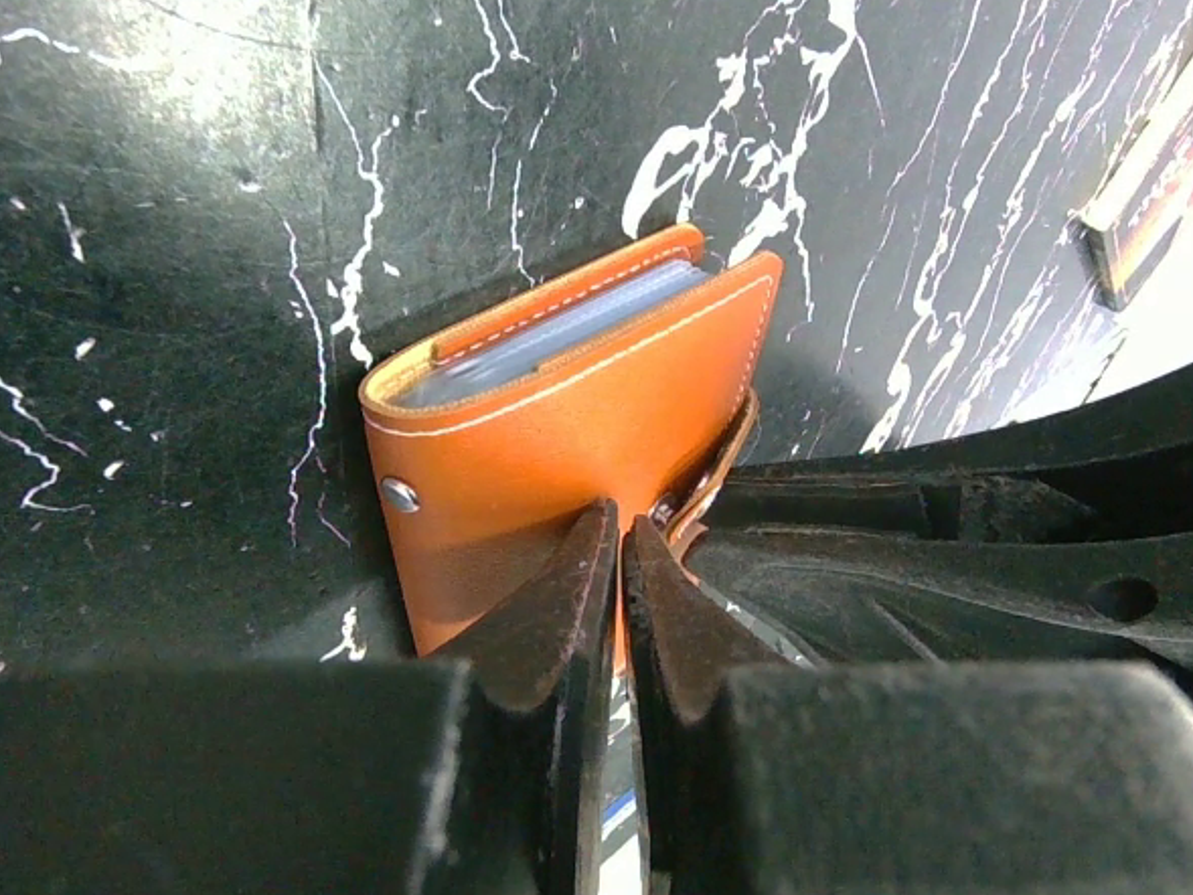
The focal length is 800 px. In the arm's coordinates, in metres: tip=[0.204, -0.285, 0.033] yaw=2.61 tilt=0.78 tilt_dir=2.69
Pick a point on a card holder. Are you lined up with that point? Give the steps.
Card holder: pixel (580, 410)
Where the gripper would land if lowered straight down: (550, 470)
Error right in the picture: about -0.006 m (measured parallel to the ground, though from here the point appears right of the landing spot)
Error up in the picture: about 0.034 m
Picture right, in the arm's axes = (cos(yaw), sin(yaw)) = (cos(2.61), sin(2.61)) = (-0.862, 0.507)
Picture up, in the arm's axes = (-sin(yaw), cos(yaw)) = (-0.507, -0.862)
Move = error right * picture right + error up * picture up = -0.006 * (-0.862, 0.507) + 0.034 * (-0.507, -0.862) = (-0.012, -0.032) m
New position = tip + move = (0.204, -0.285) + (-0.012, -0.032) = (0.192, -0.317) m
Length of the move = sqrt((-0.012)^2 + (-0.032)^2) = 0.034 m
Lined up (within 0.02 m)? 0.034 >= 0.02, so no
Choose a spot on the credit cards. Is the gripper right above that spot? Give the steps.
Credit cards: pixel (560, 335)
Where the gripper would land if lowered straight down: (550, 470)
Error right in the picture: about -0.002 m
Error up in the picture: about 0.041 m
Picture right, in the arm's axes = (cos(yaw), sin(yaw)) = (cos(2.61), sin(2.61)) = (-0.862, 0.507)
Picture up, in the arm's axes = (-sin(yaw), cos(yaw)) = (-0.507, -0.862)
Move = error right * picture right + error up * picture up = -0.002 * (-0.862, 0.507) + 0.041 * (-0.507, -0.862) = (-0.019, -0.036) m
New position = tip + move = (0.204, -0.285) + (-0.019, -0.036) = (0.185, -0.321) m
Length of the move = sqrt((-0.019)^2 + (-0.036)^2) = 0.041 m
Lined up (within 0.02 m)? 0.041 >= 0.02, so no
